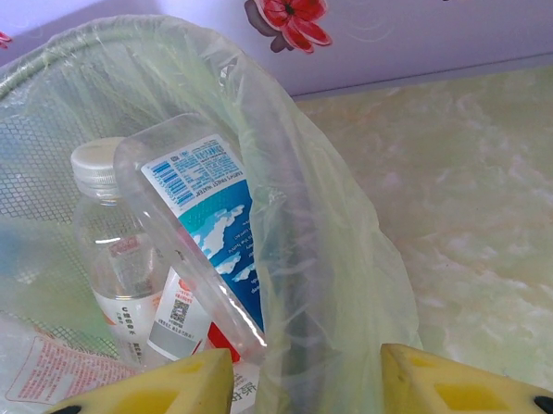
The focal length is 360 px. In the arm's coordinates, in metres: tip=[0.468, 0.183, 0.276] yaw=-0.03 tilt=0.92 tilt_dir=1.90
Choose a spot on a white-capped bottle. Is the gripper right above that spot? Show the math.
White-capped bottle: at (126, 269)
Going straight down, the gripper lands at: (305, 363)
Offset right in the image ≈ -0.150 m
Offset up in the image ≈ 0.060 m
Image right, in the arm's axes = (cos(yaw), sin(yaw)) = (cos(-0.03), sin(-0.03)) = (1.000, -0.030)
Image up, in the arm's axes = (-sin(yaw), cos(yaw)) = (0.030, 1.000)
Move = offset right × image right + offset up × image up = -0.150 × (1.000, -0.030) + 0.060 × (0.030, 1.000) = (-0.148, 0.065) m
Target = tip + move = (0.468, 0.183) + (-0.148, 0.065) = (0.320, 0.248) m
Distance to move = √((-0.148)² + 0.065²) = 0.162 m
Lined up (within 0.02 m)? 0.162 ≥ 0.02, so no
